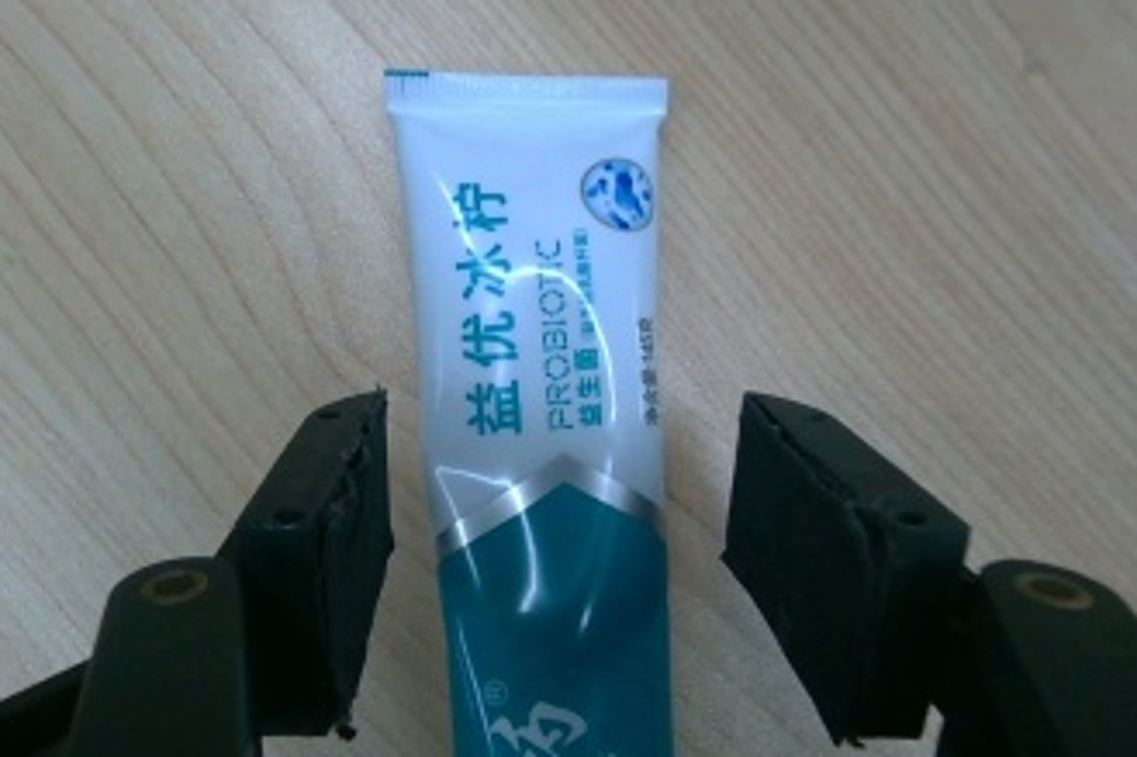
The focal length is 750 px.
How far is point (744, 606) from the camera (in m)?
0.125
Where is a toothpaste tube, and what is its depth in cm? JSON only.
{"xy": [527, 150], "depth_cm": 11.4}
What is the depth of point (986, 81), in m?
0.128
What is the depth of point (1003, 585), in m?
0.065
